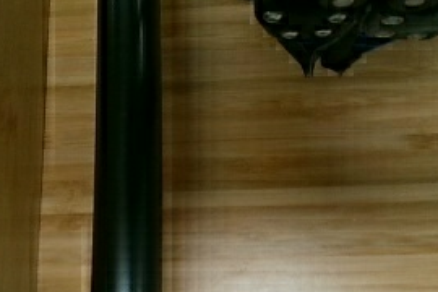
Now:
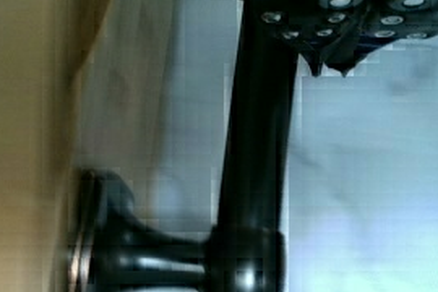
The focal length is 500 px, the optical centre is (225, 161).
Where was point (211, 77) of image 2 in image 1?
out of view
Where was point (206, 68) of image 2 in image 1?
out of view
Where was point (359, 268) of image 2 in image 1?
out of view
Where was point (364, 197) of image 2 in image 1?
out of view
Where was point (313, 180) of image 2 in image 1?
out of view
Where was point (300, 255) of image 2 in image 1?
out of view
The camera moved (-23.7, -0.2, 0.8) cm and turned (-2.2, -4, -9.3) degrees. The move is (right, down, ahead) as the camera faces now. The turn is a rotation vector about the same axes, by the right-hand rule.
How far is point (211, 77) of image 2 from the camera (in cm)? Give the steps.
Same point in image 1: out of view, so can't triangulate
Depth by eye ~ 26.5 cm
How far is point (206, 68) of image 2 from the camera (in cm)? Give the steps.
Same point in image 1: out of view, so can't triangulate
Depth by eye ~ 26.6 cm
